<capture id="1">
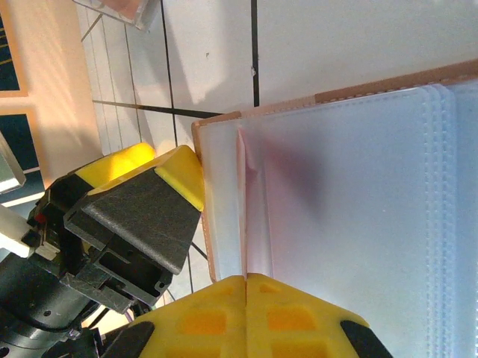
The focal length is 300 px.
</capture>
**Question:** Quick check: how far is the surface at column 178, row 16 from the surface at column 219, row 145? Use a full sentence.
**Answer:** The vector from the surface at column 178, row 16 to the surface at column 219, row 145 has a length of 8.5 cm.

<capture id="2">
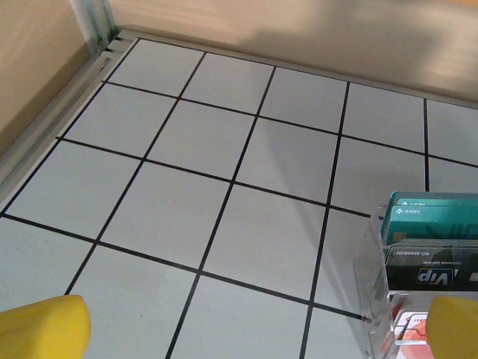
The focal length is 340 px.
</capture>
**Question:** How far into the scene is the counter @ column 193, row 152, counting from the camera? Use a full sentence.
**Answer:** The estimated depth of the counter @ column 193, row 152 from the camera is 37.7 cm.

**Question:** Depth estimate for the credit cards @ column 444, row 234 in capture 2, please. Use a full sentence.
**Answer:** The distance from the camera to the credit cards @ column 444, row 234 in capture 2 is 26.0 cm.

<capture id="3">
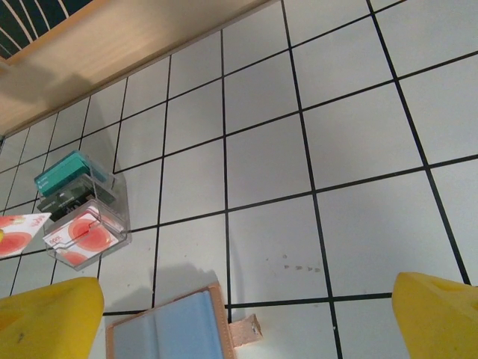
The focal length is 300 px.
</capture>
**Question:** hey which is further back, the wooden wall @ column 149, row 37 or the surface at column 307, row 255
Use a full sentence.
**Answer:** Of the wooden wall @ column 149, row 37 and the surface at column 307, row 255, the camera is farther from the wooden wall @ column 149, row 37.

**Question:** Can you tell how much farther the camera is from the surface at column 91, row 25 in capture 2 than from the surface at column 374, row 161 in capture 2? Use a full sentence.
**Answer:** Compared with the surface at column 374, row 161 in capture 2, the surface at column 91, row 25 in capture 2 is farther from the lens by 14.1 cm.

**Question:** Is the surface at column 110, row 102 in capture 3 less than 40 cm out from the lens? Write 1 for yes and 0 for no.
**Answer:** 0

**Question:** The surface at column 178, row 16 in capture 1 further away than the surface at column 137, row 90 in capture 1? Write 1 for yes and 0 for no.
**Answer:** 0

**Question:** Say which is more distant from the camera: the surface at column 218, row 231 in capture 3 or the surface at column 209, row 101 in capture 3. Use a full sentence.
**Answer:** Between the surface at column 218, row 231 in capture 3 and the surface at column 209, row 101 in capture 3, the one lying at greater depth is the surface at column 209, row 101 in capture 3.

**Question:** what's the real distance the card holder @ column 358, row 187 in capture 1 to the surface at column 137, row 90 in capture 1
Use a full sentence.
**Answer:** The 3D distance between the card holder @ column 358, row 187 in capture 1 and the surface at column 137, row 90 in capture 1 comes to 24.6 cm.

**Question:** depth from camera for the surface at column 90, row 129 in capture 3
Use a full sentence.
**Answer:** From the lens, the surface at column 90, row 129 in capture 3 is about 53.2 cm away.

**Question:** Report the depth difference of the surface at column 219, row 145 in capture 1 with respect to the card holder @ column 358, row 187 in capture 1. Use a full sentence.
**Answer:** The surface at column 219, row 145 in capture 1 is farther from the camera than the card holder @ column 358, row 187 in capture 1 by 7.0 cm.

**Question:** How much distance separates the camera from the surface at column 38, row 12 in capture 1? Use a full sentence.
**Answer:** The estimated depth of the surface at column 38, row 12 in capture 1 from the camera is 53.0 cm.

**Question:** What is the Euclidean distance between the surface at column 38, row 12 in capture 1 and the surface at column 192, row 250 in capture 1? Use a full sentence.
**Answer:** As the crow flies, the surface at column 38, row 12 in capture 1 to the surface at column 192, row 250 in capture 1 is 57.2 cm.

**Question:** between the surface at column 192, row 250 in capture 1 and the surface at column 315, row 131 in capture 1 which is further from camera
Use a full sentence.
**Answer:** Of the surface at column 192, row 250 in capture 1 and the surface at column 315, row 131 in capture 1, the one with the larger depth is the surface at column 192, row 250 in capture 1.

